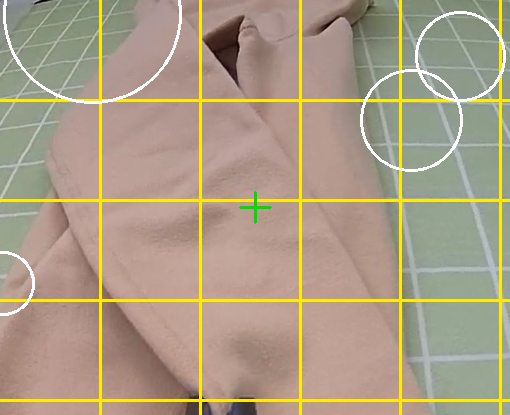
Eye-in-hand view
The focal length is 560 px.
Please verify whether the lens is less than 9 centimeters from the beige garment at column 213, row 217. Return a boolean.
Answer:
false
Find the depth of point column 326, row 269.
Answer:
approx. 19.2 centimeters
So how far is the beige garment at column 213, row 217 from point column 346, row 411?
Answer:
approx. 8.8 centimeters
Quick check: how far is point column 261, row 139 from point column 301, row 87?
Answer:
approx. 8.4 centimeters
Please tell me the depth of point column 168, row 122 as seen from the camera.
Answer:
approx. 25.3 centimeters
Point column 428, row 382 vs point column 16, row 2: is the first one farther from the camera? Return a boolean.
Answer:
false
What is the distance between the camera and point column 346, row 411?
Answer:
approx. 15.8 centimeters
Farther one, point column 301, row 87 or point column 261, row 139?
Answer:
point column 301, row 87
